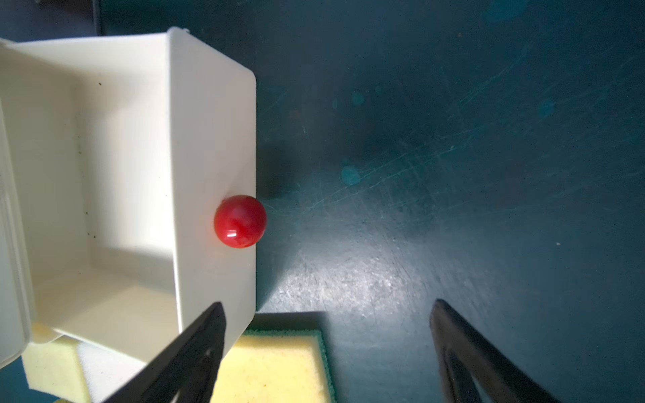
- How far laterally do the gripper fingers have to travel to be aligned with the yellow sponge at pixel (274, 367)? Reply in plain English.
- Measured left/right from the fingertips, the yellow sponge at pixel (274, 367) sits 3.7 centimetres to the left.
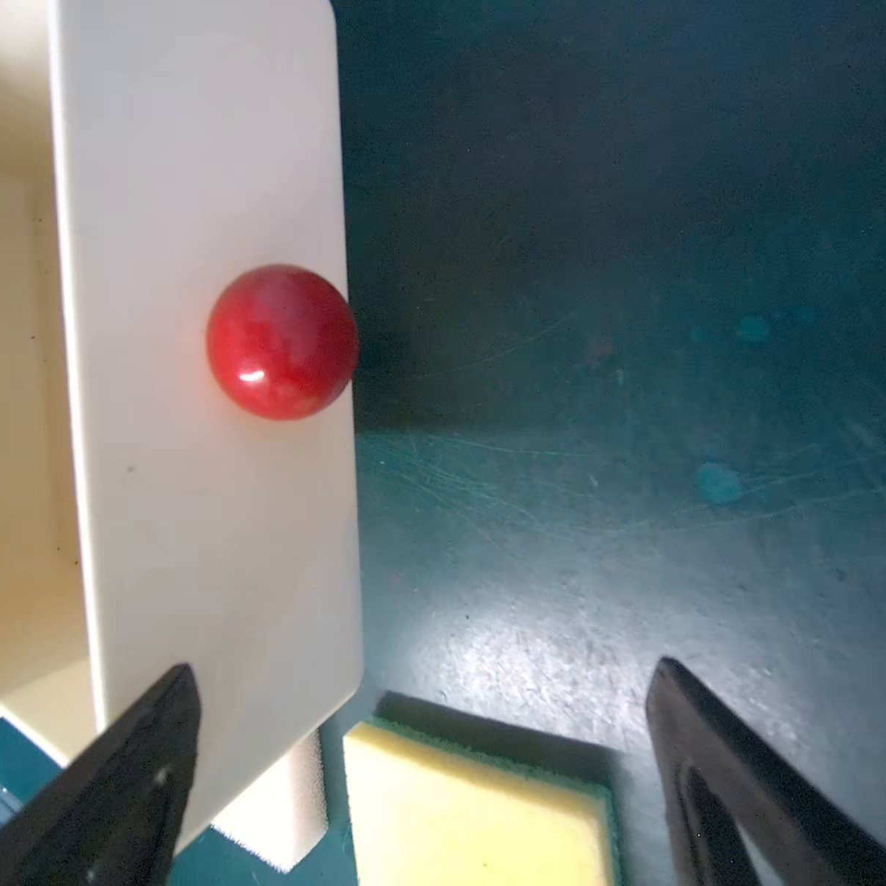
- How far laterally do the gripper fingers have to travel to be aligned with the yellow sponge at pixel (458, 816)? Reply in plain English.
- Measured left/right from the fingertips, the yellow sponge at pixel (458, 816) sits 1.8 centimetres to the right.
